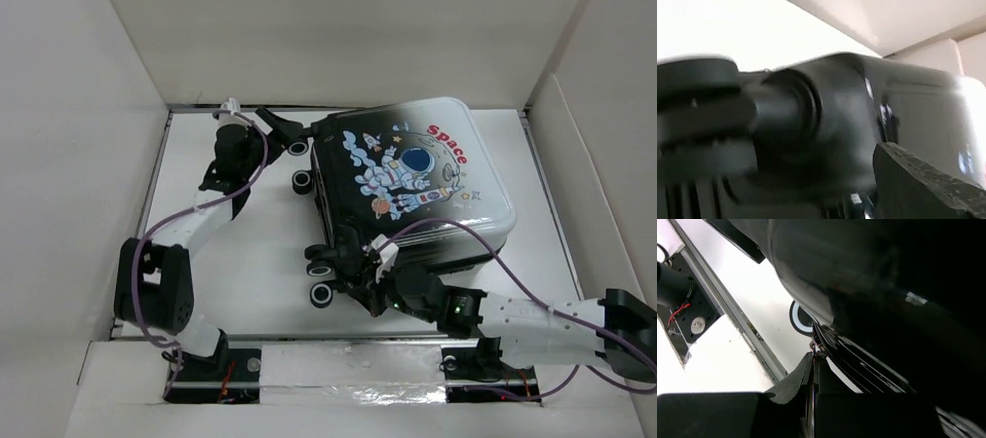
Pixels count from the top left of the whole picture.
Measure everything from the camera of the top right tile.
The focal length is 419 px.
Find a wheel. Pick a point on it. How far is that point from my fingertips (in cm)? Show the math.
Where the fingertips would meet: at (757, 149), depth ≈ 14.9 cm
Wheel: at (680, 82), depth ≈ 16.3 cm
Forward = object depth - fingertip depth = 16.3 - 14.9 = 1.4 cm
Right of the fingertips ≈ -3.0 cm
Down from the fingertips ≈ -2.5 cm
Total distance = sqrt(forward^2 + right^2 + down^2) = sqrt(1.4^2 + (-3.0)^2 + (-2.5)^2) = 4.1 cm
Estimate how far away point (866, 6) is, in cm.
71.6
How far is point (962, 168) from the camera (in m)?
0.33
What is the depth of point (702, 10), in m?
0.49
